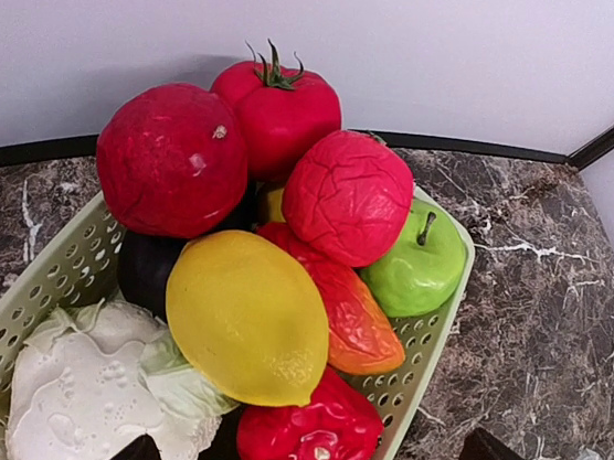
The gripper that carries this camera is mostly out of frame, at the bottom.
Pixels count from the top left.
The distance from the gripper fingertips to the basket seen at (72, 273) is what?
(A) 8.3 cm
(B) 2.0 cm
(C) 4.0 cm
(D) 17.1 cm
D
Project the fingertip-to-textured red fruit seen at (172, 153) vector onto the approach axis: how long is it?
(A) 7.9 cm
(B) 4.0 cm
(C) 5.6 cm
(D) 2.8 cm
A
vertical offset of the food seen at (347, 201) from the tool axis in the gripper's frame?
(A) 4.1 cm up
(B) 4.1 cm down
A
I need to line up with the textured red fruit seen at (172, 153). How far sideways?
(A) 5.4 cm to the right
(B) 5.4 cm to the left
B
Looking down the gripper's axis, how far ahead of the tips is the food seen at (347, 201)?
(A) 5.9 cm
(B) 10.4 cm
B
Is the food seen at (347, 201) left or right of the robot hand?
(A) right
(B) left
A
